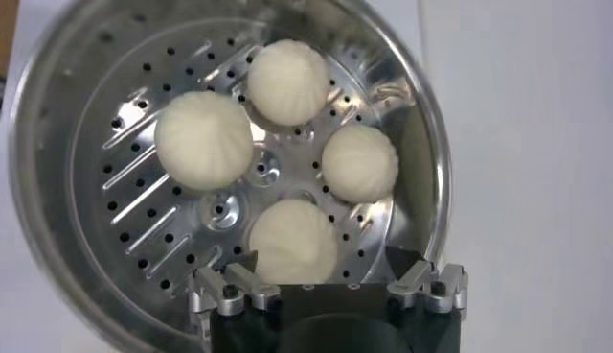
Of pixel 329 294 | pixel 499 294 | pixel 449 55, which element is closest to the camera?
pixel 329 294

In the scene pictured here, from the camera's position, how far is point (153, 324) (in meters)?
0.221

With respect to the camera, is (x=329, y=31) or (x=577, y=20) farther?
(x=577, y=20)

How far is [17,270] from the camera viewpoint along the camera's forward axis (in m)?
0.320

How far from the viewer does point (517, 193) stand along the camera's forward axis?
424mm

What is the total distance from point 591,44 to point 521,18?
0.296 feet

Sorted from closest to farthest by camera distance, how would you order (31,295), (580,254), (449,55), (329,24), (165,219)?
1. (165,219)
2. (329,24)
3. (31,295)
4. (580,254)
5. (449,55)

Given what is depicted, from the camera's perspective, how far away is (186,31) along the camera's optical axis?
0.891 ft

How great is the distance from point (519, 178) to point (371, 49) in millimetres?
289

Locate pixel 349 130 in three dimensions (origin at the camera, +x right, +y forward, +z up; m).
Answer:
(0.037, 0.292, 0.047)

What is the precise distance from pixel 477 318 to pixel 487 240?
11.8 cm

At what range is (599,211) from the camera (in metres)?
0.393

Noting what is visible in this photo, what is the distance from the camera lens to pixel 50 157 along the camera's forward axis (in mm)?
190

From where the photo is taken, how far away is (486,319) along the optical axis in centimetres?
45.0

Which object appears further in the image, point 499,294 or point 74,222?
point 499,294

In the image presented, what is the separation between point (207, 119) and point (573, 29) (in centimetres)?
47.9

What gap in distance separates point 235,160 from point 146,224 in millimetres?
84

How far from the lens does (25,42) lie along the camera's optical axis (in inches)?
14.47

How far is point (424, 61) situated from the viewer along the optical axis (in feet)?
1.915

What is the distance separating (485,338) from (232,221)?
0.414 m

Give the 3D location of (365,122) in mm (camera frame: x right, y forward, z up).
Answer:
(58, 322, 61)

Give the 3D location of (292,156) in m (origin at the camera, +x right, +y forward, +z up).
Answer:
(-0.015, 0.294, 0.024)

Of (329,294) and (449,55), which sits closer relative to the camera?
(329,294)
